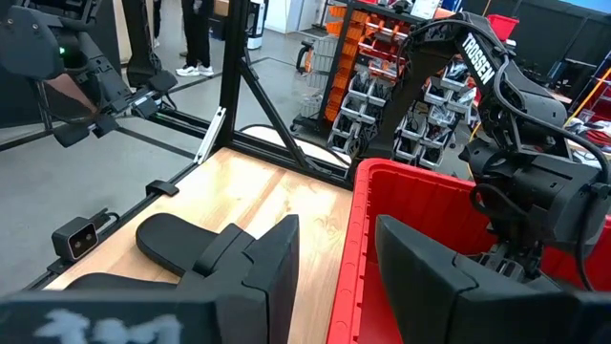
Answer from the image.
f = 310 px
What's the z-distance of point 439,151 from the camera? Estimated at 227.6 cm.
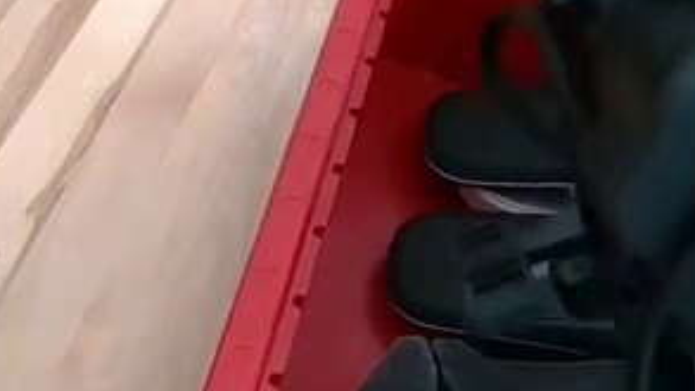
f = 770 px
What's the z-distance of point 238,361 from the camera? Estimated at 25.8 cm.
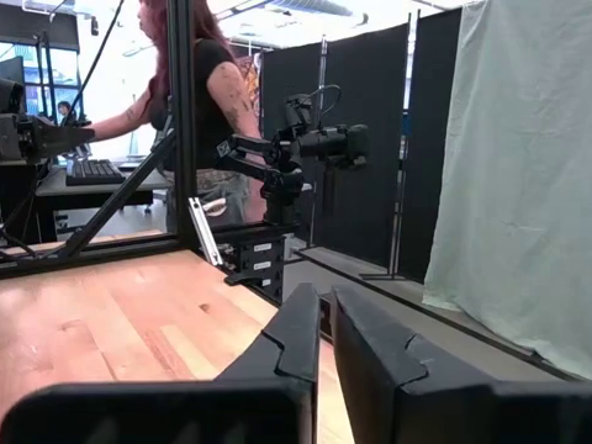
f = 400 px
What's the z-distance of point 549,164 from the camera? Estimated at 212.5 cm.
